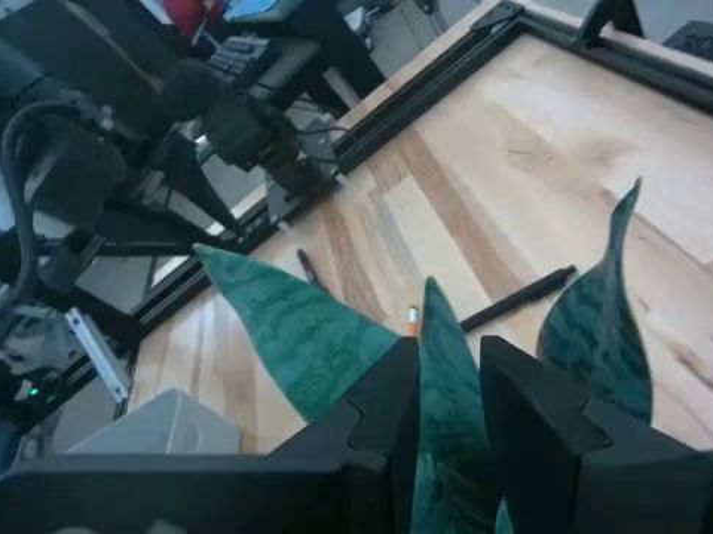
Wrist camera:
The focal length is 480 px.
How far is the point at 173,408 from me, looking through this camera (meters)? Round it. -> Approx. 0.48 m
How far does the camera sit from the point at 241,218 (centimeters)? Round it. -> Approx. 79 cm
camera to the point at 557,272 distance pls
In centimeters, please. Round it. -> Approx. 36 cm
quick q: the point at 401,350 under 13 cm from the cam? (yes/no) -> Yes
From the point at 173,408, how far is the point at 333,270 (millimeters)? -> Approx. 219 mm
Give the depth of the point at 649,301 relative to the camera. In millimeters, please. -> Approx. 306 mm
